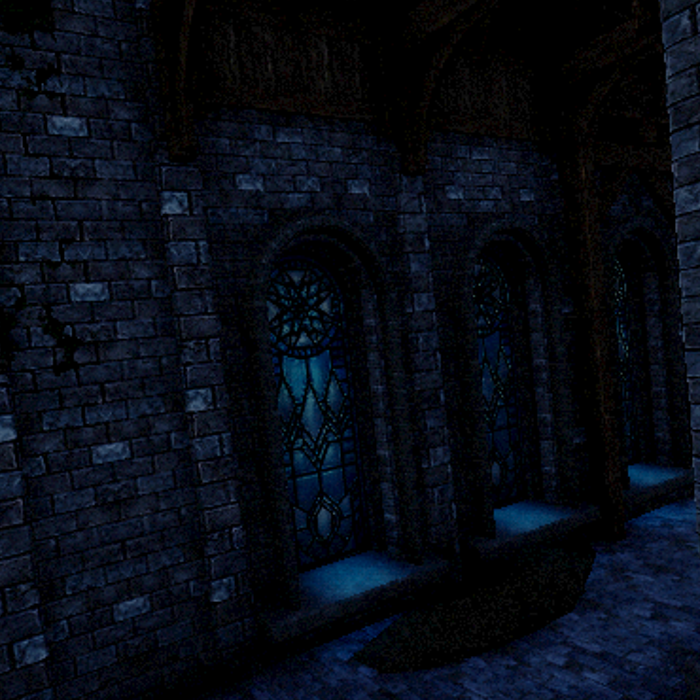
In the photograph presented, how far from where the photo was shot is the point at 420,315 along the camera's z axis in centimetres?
770

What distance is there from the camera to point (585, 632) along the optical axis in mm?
6540

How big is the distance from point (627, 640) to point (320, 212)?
5.55 metres

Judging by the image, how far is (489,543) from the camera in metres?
7.78

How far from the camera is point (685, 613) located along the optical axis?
22.4 ft

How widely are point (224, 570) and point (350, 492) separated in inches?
81.3

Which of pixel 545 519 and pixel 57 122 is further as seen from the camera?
pixel 545 519

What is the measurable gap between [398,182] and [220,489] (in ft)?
13.9

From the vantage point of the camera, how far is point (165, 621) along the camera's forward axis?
5581mm

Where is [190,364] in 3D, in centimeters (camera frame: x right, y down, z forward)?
(-160, 15, 586)

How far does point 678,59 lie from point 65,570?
6395mm

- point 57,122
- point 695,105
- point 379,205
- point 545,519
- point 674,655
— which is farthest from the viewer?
point 545,519

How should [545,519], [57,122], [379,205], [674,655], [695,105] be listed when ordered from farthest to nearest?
[545,519] > [379,205] > [674,655] > [57,122] > [695,105]

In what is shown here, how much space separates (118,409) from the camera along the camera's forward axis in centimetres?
547

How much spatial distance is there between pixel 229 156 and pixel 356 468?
3.93 meters

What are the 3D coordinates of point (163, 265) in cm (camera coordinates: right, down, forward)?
(-185, -81, 584)

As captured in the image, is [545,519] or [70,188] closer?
[70,188]

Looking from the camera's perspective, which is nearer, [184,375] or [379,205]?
[184,375]

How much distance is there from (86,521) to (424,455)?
4106 mm

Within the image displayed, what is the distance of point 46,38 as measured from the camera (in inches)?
211

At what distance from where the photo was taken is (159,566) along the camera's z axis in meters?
5.59

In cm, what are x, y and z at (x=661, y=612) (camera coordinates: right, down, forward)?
(339, 292, 691)

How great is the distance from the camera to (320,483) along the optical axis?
7.22 m
